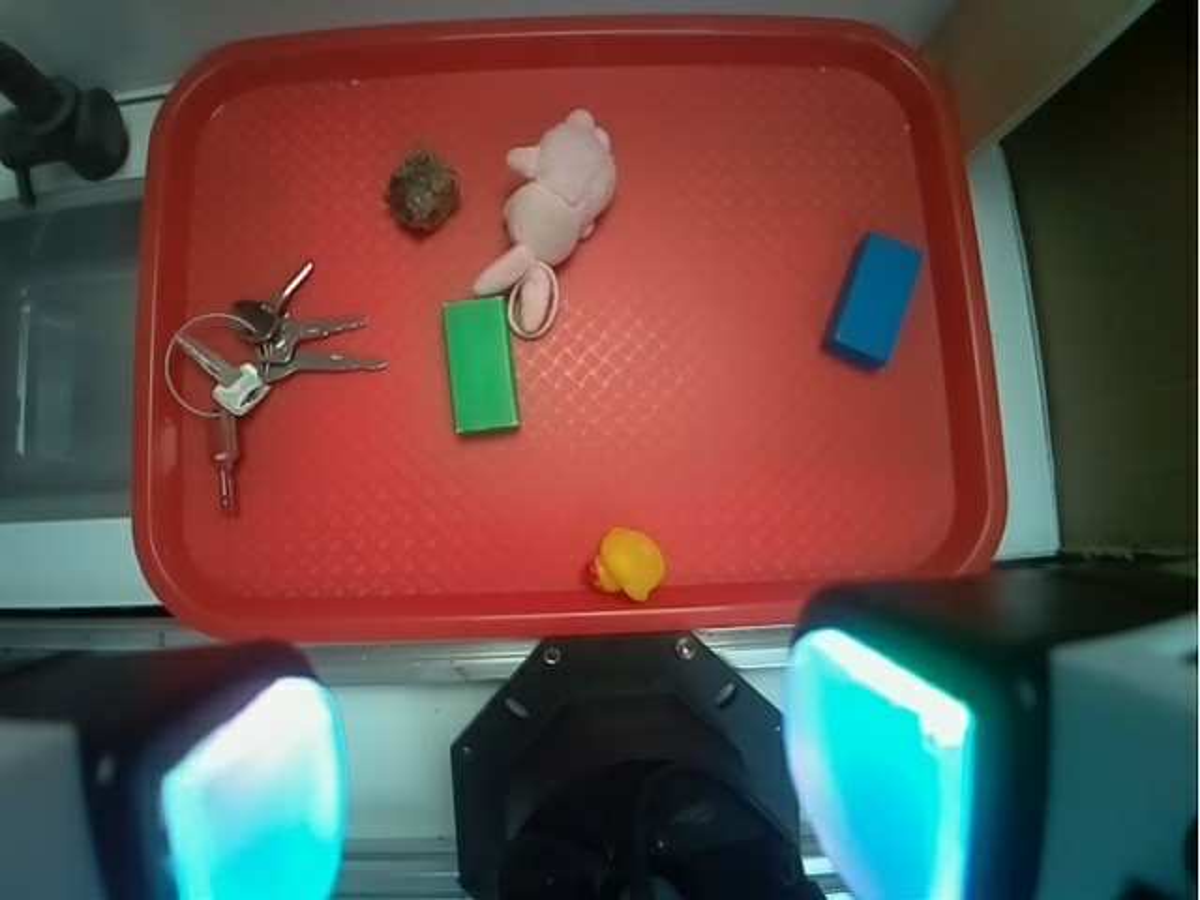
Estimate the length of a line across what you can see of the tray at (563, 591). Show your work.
True size ≈ 41.4 cm
Edges: (138, 344), (983, 311)
Size in the image = √((983 − 138)² + (344 − 311)²) = 846 px
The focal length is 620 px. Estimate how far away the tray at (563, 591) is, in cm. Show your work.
Depth = focal length × true size / size in the image = 620 × 41.4 / 846 = 30.3 cm
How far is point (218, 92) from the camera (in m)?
0.306
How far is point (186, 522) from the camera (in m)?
0.295
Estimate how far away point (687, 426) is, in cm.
30.2
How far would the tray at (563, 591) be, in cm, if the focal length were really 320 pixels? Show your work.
Depth = focal length × true size / size in the image = 320 × 41.4 / 846 = 15.7 cm
